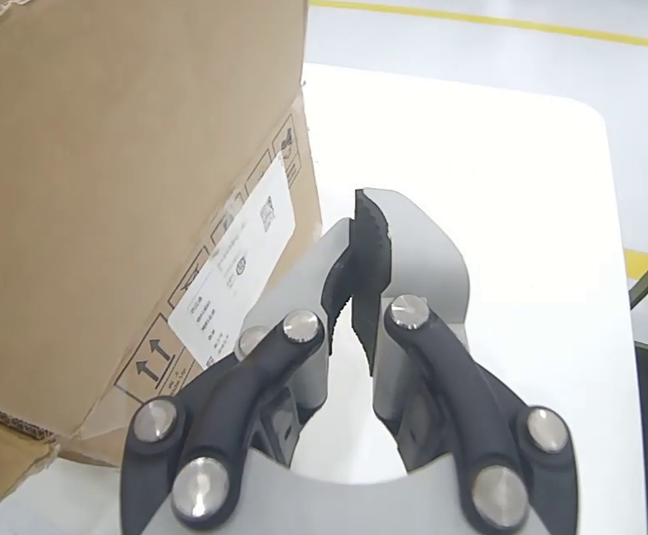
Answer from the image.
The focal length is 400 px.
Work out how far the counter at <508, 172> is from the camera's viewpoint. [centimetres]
about 42 centimetres

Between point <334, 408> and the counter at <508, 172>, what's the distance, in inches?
about 12 inches

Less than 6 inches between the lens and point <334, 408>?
no

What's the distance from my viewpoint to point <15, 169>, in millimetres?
about 90 millimetres

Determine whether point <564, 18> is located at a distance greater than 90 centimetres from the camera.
yes

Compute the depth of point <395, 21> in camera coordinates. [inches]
about 82 inches

